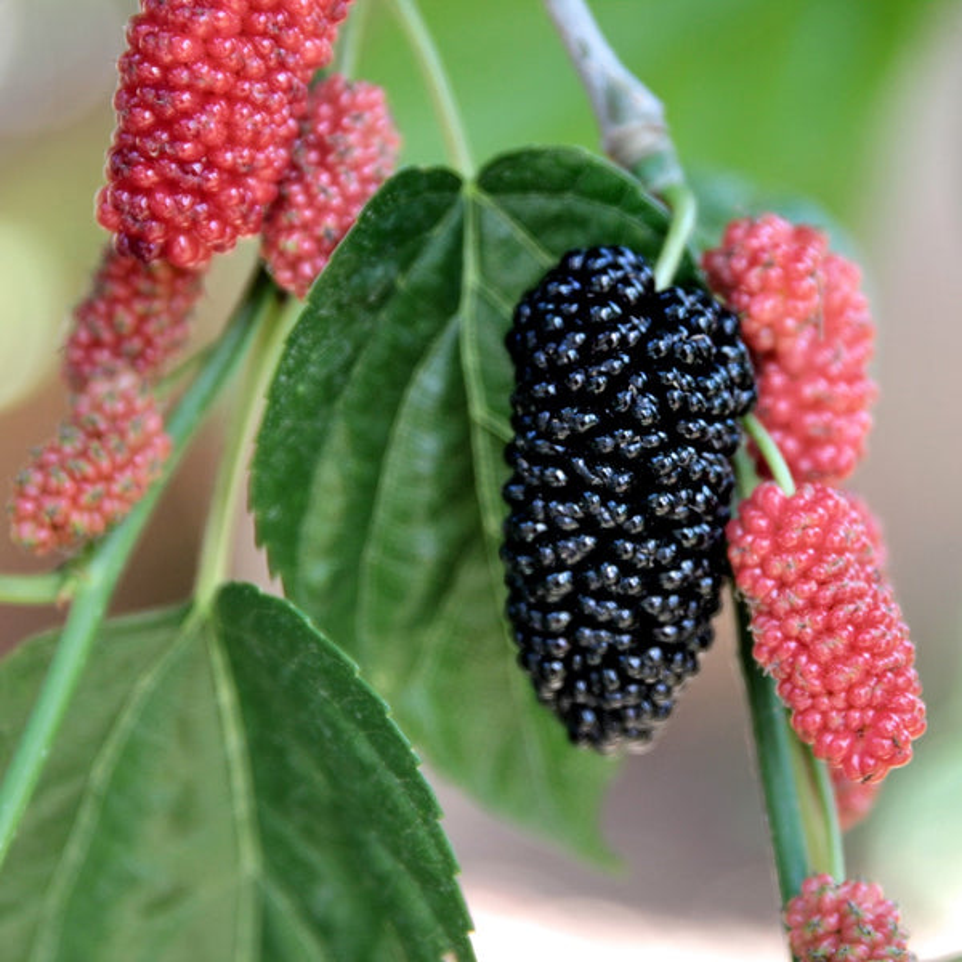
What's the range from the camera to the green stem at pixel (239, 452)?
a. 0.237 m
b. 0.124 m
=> b.
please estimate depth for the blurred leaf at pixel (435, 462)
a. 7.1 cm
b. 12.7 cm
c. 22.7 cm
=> b.
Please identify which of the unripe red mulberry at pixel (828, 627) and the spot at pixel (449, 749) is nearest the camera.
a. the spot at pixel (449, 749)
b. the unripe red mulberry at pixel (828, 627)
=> b.
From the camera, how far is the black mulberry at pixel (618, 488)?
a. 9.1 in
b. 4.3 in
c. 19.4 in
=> b.
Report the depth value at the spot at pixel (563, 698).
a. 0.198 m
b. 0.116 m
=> b.
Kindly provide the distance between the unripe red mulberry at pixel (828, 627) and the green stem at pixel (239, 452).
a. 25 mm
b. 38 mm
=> b.
